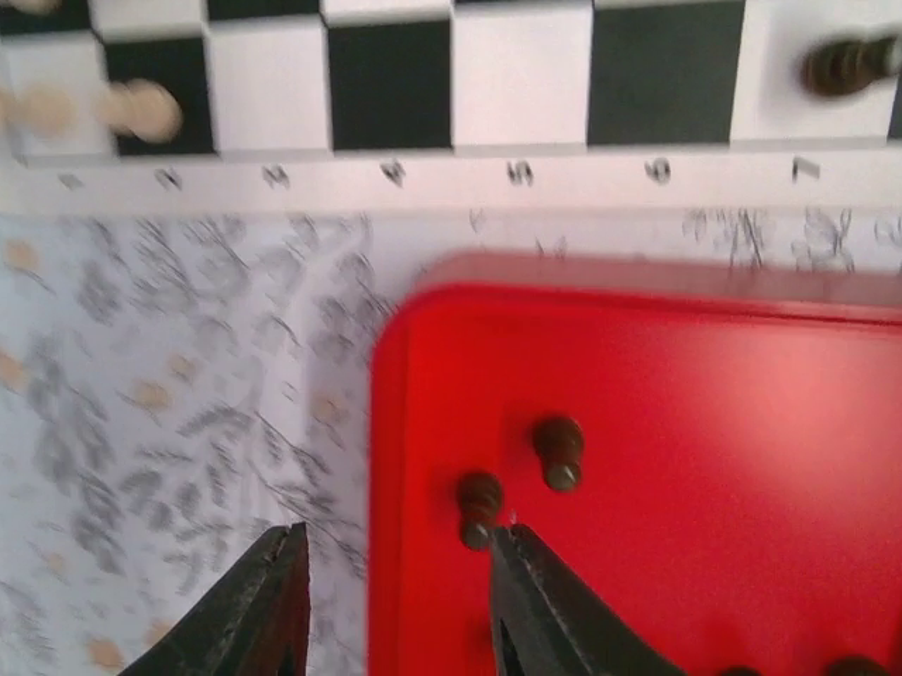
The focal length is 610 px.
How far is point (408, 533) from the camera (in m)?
0.21
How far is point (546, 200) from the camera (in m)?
0.18
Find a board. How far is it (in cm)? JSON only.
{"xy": [381, 104], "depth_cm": 17.8}
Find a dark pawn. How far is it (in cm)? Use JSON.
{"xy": [846, 64], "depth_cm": 14.0}
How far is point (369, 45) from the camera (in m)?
0.17
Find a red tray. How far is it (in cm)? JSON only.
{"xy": [767, 524], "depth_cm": 18.8}
